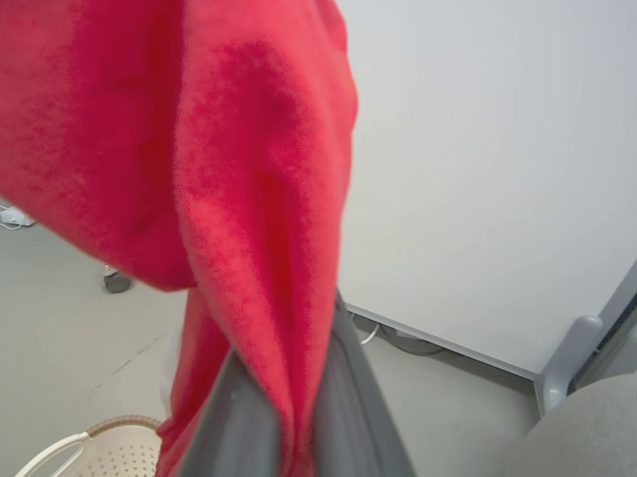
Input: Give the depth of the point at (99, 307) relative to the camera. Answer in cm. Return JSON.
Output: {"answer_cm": 77.9}
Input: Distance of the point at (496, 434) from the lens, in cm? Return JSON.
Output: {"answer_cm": 65.1}
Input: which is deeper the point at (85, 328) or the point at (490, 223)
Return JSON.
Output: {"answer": "point at (85, 328)"}
